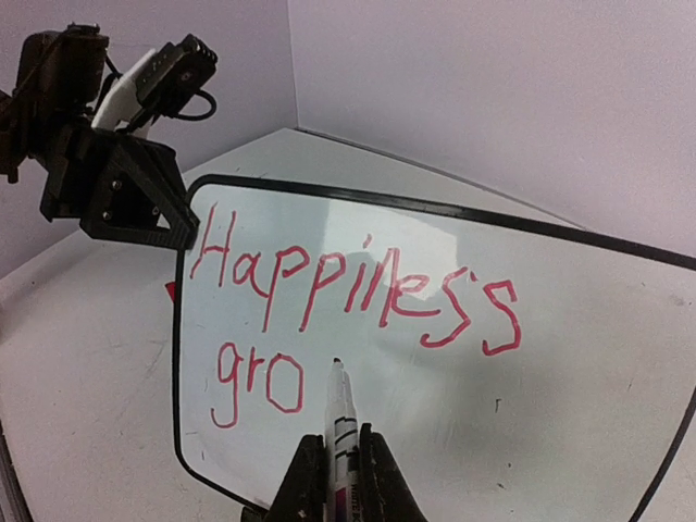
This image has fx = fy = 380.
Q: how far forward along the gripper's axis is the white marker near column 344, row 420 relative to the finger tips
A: 0.7 cm.
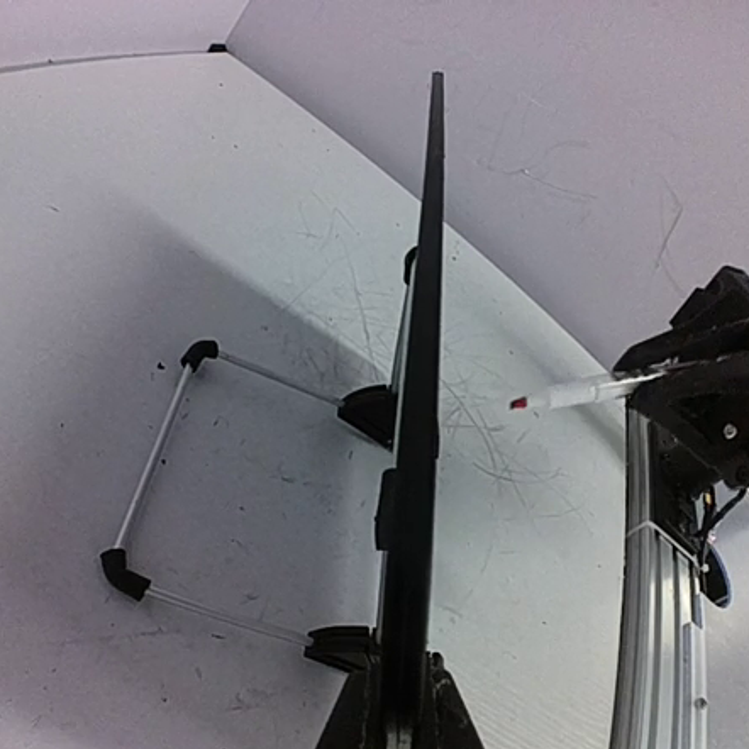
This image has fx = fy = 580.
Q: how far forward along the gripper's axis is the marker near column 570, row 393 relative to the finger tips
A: 12.1 cm.
